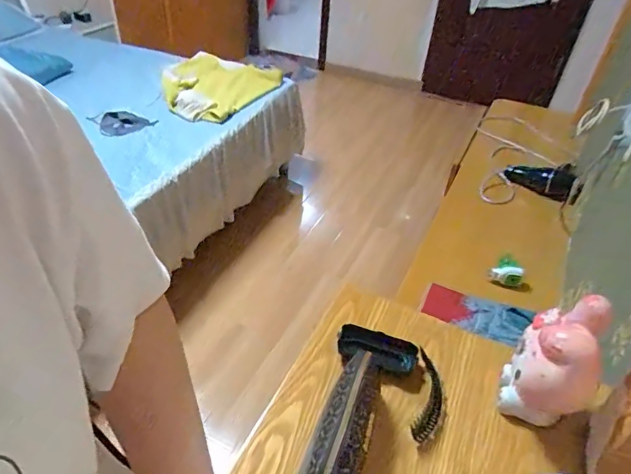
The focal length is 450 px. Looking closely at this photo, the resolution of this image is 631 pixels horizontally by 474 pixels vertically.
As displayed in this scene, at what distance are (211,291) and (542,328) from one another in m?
1.428

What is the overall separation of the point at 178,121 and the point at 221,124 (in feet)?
0.623

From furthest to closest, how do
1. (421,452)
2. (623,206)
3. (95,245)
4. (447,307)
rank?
(623,206)
(447,307)
(421,452)
(95,245)

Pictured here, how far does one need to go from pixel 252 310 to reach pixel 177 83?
104.1 centimetres

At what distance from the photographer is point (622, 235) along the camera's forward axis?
1412 mm

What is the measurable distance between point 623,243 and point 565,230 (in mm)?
175

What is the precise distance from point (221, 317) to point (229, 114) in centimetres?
82.6

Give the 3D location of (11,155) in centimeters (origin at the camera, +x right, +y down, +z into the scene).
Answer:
(-13.0, -3.5, 18.5)

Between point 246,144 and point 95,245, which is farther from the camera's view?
point 246,144

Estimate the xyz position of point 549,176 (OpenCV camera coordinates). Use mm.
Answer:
(722, -189, 1457)

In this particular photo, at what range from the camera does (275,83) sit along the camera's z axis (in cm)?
213.4

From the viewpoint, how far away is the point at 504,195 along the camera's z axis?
151.4 centimetres

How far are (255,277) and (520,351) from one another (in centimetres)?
135.0

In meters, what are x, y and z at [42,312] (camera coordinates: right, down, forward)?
(-0.131, 0.036, 0.209)

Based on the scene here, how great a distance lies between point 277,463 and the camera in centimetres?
53.1

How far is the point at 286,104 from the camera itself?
2168 millimetres

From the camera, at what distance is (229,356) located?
170.5 cm

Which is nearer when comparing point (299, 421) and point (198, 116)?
point (299, 421)

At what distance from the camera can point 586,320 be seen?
521mm

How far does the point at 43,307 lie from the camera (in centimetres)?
20.9

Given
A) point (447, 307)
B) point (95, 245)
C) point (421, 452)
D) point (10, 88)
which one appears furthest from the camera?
point (447, 307)

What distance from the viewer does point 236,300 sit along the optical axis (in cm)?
178.3

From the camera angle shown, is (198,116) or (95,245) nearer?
(95,245)
